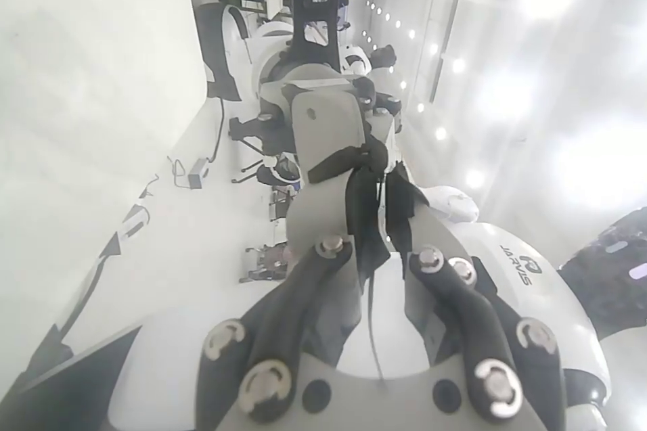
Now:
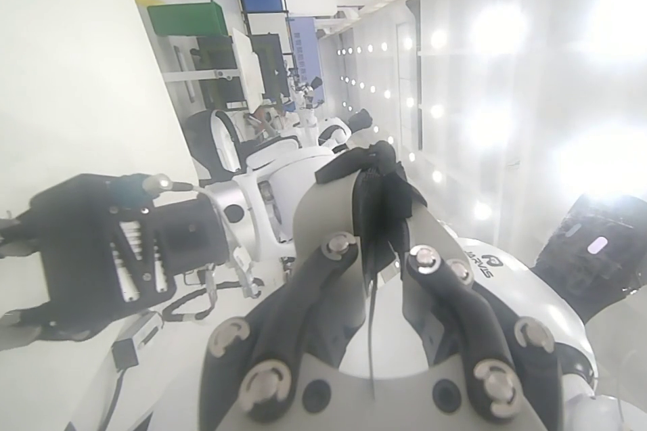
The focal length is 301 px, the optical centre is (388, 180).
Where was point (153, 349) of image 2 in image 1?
[137, 242]
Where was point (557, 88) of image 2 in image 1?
[591, 73]
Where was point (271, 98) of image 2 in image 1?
[292, 6]
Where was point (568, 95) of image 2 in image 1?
[600, 83]
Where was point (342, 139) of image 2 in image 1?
[361, 73]
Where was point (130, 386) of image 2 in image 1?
[111, 274]
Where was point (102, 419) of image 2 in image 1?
[79, 298]
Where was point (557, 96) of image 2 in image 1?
[588, 81]
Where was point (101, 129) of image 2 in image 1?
out of view
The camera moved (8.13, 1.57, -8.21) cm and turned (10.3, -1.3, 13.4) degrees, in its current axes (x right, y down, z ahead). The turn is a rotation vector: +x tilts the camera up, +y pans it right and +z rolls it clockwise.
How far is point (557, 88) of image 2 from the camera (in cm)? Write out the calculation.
Same point in image 1: (591, 73)
Lens distortion: small
With the camera's turn undone = (591, 73) rotated by (-10.3, 1.3, -13.4) degrees = (566, 87)
Parallax in x = 566 − 557 = 9 px, too small to triangulate
Depth by eye ≈ 468.1 cm
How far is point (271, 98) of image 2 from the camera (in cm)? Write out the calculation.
Same point in image 1: (292, 6)
Lens distortion: small
With the camera's turn undone = (292, 6) rotated by (-10.3, 1.3, -13.4) degrees = (278, 96)
Parallax in x = 278 − 271 = 7 px, too small to triangulate
Depth by eye ≈ 303.8 cm
